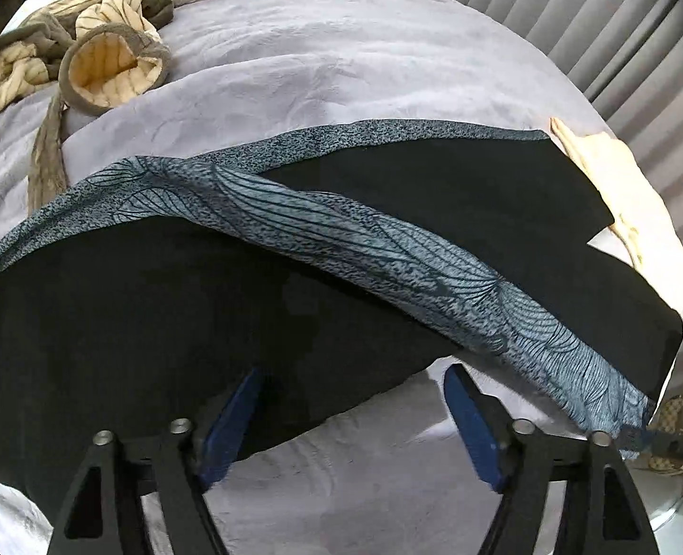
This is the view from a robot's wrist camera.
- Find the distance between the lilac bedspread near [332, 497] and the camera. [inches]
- 4.2 inches
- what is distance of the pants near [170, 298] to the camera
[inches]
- 4.8 inches
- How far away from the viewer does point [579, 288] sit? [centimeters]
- 17.3 centimeters
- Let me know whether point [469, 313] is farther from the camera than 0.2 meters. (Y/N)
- N
